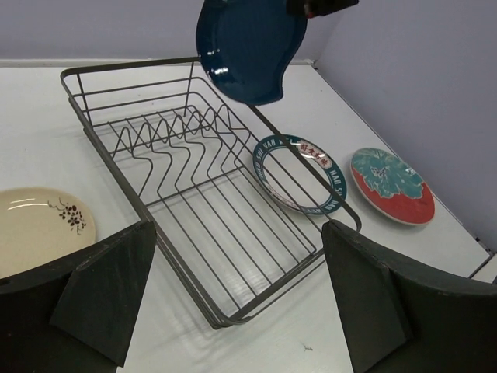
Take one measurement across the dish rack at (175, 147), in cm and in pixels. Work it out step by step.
Real span ≈ 42.9 cm
Opposite edges: (142, 61), (293, 285)
Apparent span = √((293 − 142)² + (285 − 61)²) = 270 px
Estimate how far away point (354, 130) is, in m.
0.794
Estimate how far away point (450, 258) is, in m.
0.618
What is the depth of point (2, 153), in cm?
42.2
